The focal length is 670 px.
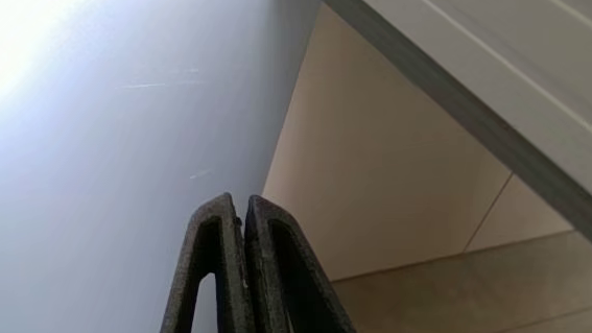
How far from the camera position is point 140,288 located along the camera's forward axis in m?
0.985

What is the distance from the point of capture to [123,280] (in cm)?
95.5

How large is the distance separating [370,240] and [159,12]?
0.793 m

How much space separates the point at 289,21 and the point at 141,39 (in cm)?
18.6

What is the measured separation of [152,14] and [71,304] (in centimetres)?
45.1

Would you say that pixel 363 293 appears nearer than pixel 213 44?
No

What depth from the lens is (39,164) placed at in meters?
0.752

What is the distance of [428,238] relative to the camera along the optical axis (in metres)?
1.492

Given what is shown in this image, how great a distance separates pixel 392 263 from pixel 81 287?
76.9 cm

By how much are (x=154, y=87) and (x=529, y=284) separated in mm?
1231

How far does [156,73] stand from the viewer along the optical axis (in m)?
0.764

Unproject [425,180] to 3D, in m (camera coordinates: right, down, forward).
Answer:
(0.237, 0.029, 1.337)

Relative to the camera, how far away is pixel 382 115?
3.774 feet

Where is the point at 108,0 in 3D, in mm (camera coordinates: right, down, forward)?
(-191, -167, 679)

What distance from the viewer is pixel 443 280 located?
1.620 metres

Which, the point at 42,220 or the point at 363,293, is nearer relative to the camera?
the point at 42,220

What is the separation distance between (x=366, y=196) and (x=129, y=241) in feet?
1.685

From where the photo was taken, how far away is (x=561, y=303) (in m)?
1.681

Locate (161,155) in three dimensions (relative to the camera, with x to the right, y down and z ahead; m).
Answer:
(-0.171, -0.014, 0.841)

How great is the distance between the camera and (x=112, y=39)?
70.7cm
